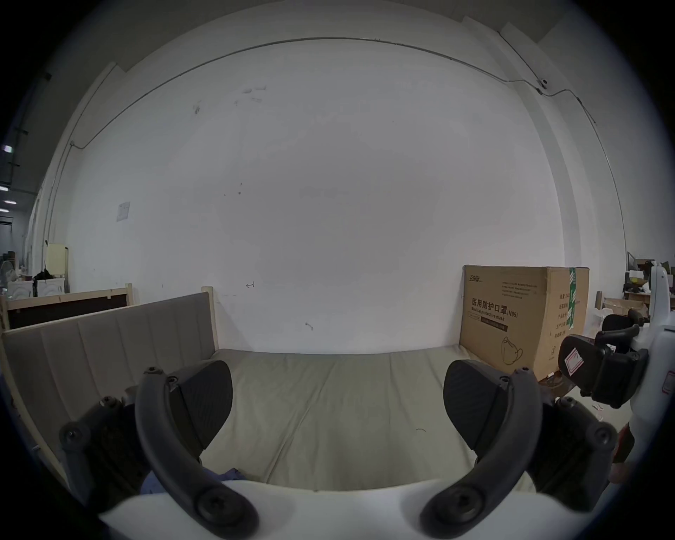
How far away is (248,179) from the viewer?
3.395ft

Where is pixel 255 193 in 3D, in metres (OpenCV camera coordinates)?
(-0.476, -0.445, 1.038)

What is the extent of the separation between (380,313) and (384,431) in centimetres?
65.8

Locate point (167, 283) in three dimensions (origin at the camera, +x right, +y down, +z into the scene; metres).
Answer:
(-1.173, 0.086, 1.046)

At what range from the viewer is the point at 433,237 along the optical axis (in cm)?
105.1

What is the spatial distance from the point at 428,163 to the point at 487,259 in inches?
28.14

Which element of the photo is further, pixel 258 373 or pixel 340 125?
pixel 340 125

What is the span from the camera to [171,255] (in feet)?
3.420

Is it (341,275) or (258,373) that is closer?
(258,373)

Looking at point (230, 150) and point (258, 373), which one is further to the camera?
point (230, 150)

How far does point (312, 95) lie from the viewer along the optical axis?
1021 millimetres

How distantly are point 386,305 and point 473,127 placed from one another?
1493mm

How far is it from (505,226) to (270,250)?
153.7cm

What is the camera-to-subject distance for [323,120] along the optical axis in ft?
3.368

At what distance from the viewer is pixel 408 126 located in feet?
3.374

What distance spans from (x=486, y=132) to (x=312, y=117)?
1.341 meters

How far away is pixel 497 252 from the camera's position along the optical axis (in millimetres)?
1052

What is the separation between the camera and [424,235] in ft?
3.447

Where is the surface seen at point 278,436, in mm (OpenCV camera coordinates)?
(-169, 474, 426)

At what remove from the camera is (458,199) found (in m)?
1.044

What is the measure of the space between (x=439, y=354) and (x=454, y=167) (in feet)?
3.775
